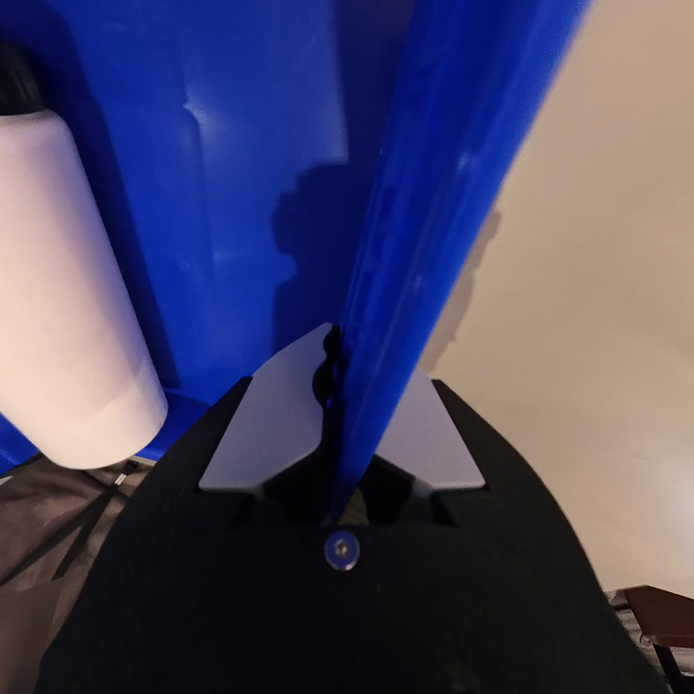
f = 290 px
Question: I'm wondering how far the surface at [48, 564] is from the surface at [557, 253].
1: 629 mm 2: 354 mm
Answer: 1: 629 mm

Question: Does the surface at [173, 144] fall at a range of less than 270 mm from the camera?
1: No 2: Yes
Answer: 2: Yes

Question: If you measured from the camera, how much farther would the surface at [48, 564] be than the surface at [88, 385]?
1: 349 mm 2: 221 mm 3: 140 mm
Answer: 2: 221 mm

